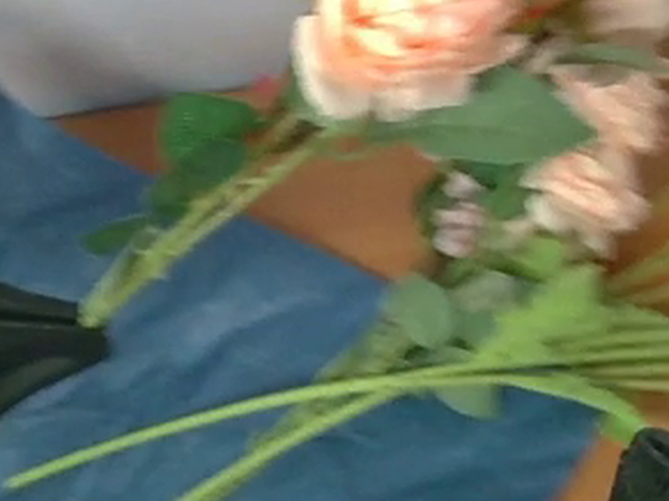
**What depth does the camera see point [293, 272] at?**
617 millimeters

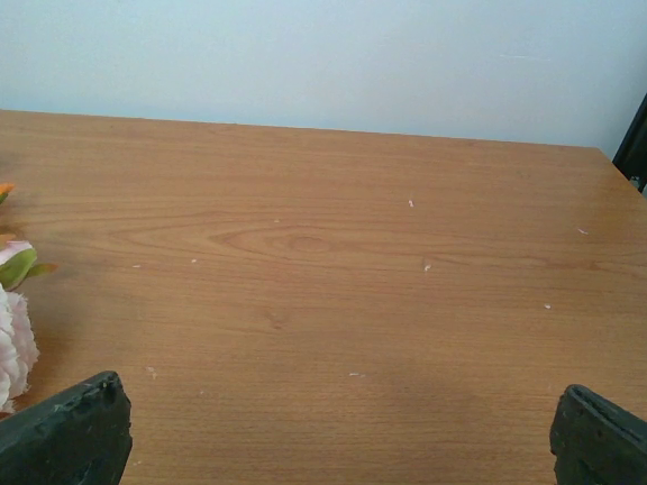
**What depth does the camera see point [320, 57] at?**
422 millimeters

